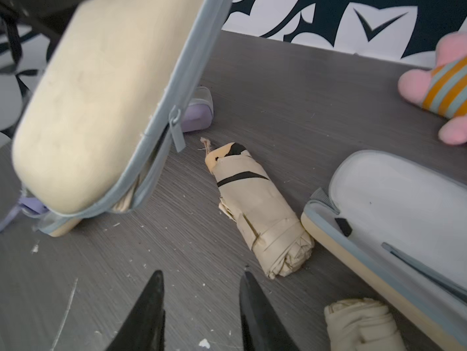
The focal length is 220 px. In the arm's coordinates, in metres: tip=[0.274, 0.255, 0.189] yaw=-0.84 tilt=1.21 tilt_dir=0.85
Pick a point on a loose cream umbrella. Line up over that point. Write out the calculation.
Loose cream umbrella: pixel (261, 215)
Spot straight below the gripper: (259, 330)
Offset right in the picture: about 0.019 m
Offset up in the picture: about 0.086 m
Picture right, in the arm's axes = (cos(yaw), sin(yaw)) = (cos(-0.84), sin(-0.84)) = (0.667, -0.745)
Picture up, in the arm's axes = (-sin(yaw), cos(yaw)) = (0.745, 0.667)
Move = offset right * picture right + offset up * picture up = 0.019 * (0.667, -0.745) + 0.086 * (0.745, 0.667) = (0.077, 0.043) m
New position = tip + move = (0.274, 0.255) + (0.077, 0.043) = (0.351, 0.298) m
Length of the move = sqrt(0.077^2 + 0.043^2) = 0.088 m
Lined up already (within 0.02 m)? 0.088 >= 0.02, so no
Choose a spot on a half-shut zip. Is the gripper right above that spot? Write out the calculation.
Half-shut zip: pixel (175, 126)
Spot straight below the gripper: (259, 330)
Offset right in the picture: about -0.010 m
Offset up in the picture: about 0.060 m
Picture right, in the arm's axes = (cos(yaw), sin(yaw)) = (cos(-0.84), sin(-0.84)) = (0.667, -0.745)
Picture up, in the arm's axes = (-sin(yaw), cos(yaw)) = (0.745, 0.667)
Move = offset right * picture right + offset up * picture up = -0.010 * (0.667, -0.745) + 0.060 * (0.745, 0.667) = (0.038, 0.047) m
New position = tip + move = (0.274, 0.255) + (0.038, 0.047) = (0.312, 0.302) m
Length of the move = sqrt(0.038^2 + 0.047^2) = 0.060 m
Lined up (within 0.02 m)? 0.060 >= 0.02, so no
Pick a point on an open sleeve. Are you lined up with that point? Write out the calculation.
Open sleeve: pixel (435, 215)
Spot straight below the gripper: (259, 330)
Offset right in the picture: about 0.203 m
Offset up in the picture: about 0.092 m
Picture right, in the arm's axes = (cos(yaw), sin(yaw)) = (cos(-0.84), sin(-0.84)) = (0.667, -0.745)
Picture up, in the arm's axes = (-sin(yaw), cos(yaw)) = (0.745, 0.667)
Move = offset right * picture right + offset up * picture up = 0.203 * (0.667, -0.745) + 0.092 * (0.745, 0.667) = (0.204, -0.090) m
New position = tip + move = (0.274, 0.255) + (0.204, -0.090) = (0.478, 0.165) m
Length of the move = sqrt(0.204^2 + (-0.090)^2) = 0.223 m
Lined up (within 0.02 m)? 0.223 >= 0.02, so no
